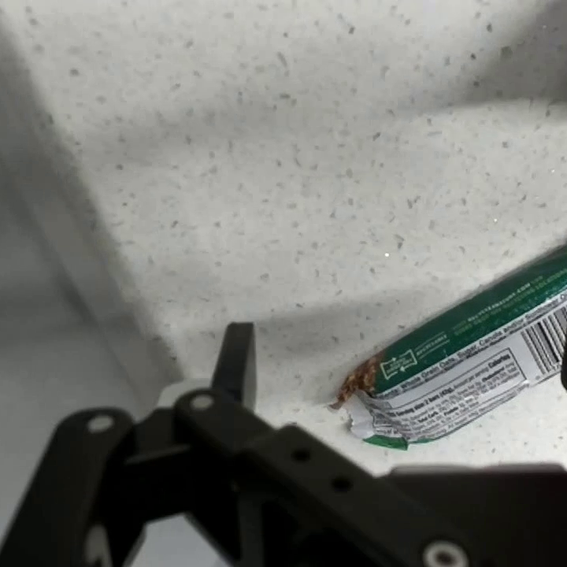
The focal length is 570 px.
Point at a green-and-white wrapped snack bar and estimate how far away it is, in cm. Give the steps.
Location: (478, 347)
Edge pixels: (469, 297), (522, 391)
Size in pixels = √((522 - 469)² + (391 - 297)²) = 108 px
Real size ≈ 4.2 cm
Depth = focal length · real size / size in pixels = 570 · 4.2 / 108 = 22.2 cm
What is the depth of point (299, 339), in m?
0.23
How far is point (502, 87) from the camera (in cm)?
19.4
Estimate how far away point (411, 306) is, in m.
0.23
